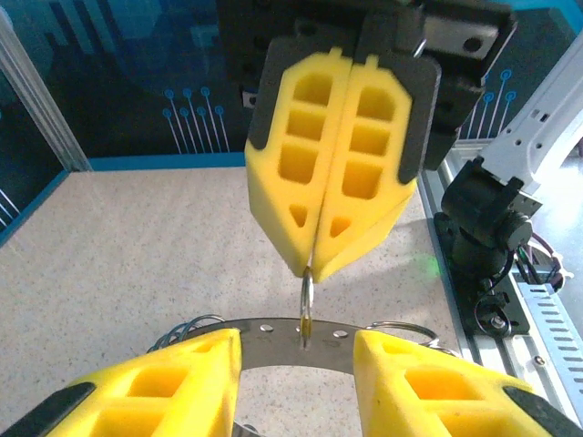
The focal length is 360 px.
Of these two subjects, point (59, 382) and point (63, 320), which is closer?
point (59, 382)

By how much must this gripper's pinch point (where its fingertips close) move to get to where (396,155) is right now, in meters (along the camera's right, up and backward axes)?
(0.028, 0.052, -0.007)

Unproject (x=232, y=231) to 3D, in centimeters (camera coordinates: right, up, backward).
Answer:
(-9.3, -2.2, -56.5)

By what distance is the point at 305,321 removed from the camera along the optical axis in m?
0.101

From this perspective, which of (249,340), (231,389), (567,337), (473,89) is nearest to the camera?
(231,389)

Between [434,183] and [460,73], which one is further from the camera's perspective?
[434,183]

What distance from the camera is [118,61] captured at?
0.649 meters

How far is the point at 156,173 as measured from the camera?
0.715 m

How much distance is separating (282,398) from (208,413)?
13.45 inches

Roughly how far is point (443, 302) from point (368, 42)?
1.305 ft

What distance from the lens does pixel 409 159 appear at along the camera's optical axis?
0.327 ft

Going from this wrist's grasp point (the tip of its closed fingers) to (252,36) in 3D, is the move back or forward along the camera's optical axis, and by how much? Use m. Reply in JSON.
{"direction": "forward", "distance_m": 0.035}

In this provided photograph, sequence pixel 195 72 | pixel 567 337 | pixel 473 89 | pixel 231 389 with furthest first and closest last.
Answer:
pixel 195 72, pixel 567 337, pixel 473 89, pixel 231 389

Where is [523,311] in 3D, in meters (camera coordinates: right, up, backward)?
(0.268, -0.108, -0.405)

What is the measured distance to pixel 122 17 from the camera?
59.7 centimetres

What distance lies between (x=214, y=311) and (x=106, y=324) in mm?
144

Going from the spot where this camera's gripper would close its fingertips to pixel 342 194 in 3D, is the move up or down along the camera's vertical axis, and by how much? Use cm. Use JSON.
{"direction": "up", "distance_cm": 4.1}

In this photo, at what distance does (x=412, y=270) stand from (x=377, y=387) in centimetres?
43.2

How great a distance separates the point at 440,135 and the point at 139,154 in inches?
30.05

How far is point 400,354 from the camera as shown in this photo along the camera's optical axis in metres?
0.075

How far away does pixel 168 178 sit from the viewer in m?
0.696

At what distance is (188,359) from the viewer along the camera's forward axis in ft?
0.243

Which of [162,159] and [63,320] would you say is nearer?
[63,320]

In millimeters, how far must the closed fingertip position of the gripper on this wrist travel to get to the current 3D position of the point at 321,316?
356

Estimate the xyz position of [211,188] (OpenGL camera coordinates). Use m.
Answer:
(-0.147, 0.054, -0.656)

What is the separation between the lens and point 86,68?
664 millimetres
